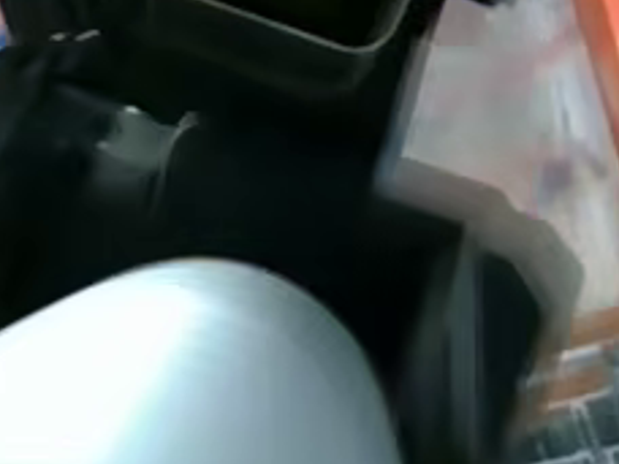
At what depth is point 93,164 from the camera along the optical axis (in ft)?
0.49

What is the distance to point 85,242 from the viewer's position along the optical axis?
149mm

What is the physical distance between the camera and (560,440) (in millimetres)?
644

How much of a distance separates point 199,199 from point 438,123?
709mm

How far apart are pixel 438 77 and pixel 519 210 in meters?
0.15

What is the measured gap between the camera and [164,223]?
14.9 cm

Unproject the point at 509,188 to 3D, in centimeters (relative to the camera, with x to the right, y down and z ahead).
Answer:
(19.4, -4.2, 84.7)

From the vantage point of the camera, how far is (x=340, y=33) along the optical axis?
0.464ft

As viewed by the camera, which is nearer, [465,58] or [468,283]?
[468,283]

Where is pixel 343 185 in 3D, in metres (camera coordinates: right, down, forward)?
(0.006, -0.008, 0.146)

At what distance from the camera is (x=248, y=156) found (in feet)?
0.48

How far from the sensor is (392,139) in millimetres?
150

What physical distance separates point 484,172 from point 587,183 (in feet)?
0.32

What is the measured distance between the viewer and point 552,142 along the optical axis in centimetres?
82.1

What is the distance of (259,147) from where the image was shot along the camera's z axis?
5.82 inches

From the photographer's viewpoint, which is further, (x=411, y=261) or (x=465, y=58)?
(x=465, y=58)

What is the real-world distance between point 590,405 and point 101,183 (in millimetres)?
555

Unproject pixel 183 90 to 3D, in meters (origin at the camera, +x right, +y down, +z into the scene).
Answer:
(-0.021, -0.024, 0.152)

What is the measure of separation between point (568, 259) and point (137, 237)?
30.25 inches

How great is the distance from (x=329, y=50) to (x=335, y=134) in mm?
14
